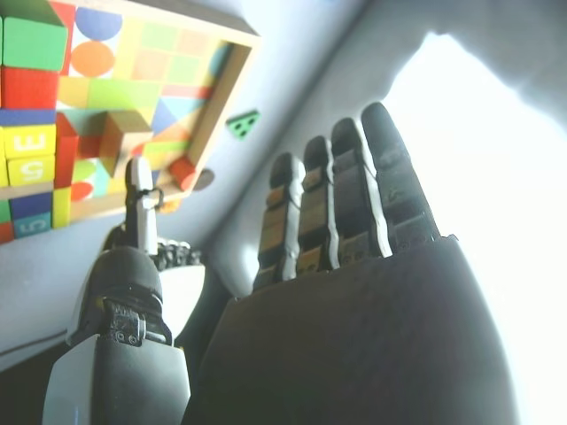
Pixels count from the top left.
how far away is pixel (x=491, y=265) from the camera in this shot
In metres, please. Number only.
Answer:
0.494
